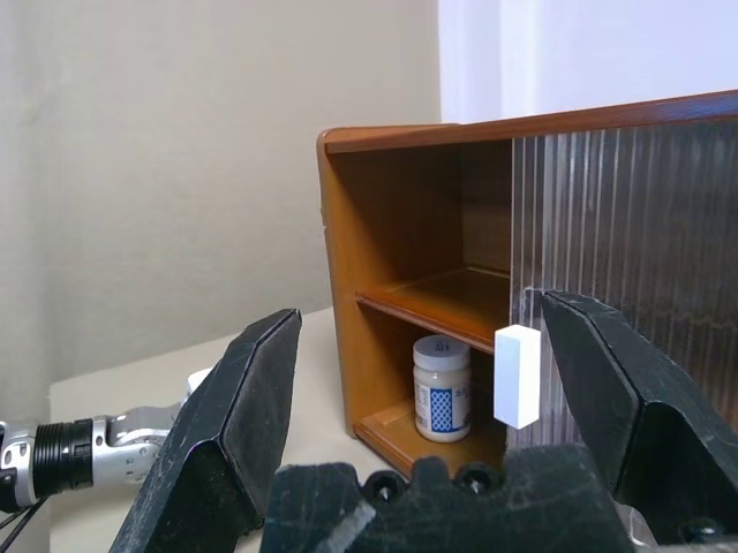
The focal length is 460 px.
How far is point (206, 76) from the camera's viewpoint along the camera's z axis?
72.5 cm

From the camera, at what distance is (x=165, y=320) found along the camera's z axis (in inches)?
30.19

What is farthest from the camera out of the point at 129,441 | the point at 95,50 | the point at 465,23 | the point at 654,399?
the point at 465,23

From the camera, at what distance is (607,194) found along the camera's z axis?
239mm

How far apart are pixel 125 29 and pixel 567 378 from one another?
78.4 centimetres

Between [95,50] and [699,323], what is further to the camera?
[95,50]

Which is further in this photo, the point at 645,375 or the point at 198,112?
the point at 198,112

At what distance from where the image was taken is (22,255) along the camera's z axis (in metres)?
0.645

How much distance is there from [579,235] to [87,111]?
0.695 metres

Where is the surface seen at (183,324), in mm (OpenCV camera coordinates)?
(-314, 88, 784)

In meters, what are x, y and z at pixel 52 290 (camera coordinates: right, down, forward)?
(-0.468, 0.026, 0.673)

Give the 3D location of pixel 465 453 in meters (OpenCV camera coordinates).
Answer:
(0.089, 0.160, 0.404)

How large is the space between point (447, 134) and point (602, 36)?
1.900 feet

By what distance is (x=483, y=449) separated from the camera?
16.10 inches

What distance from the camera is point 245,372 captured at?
0.079m

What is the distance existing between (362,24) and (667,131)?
74.4cm

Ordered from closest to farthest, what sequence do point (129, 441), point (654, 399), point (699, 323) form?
point (654, 399) < point (699, 323) < point (129, 441)

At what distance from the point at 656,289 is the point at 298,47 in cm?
73.1

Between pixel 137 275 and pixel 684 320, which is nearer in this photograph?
pixel 684 320

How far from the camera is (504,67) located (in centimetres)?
81.0

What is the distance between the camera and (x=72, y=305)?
2.264 feet

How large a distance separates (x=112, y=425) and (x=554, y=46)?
81.1cm

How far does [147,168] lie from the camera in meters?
0.708
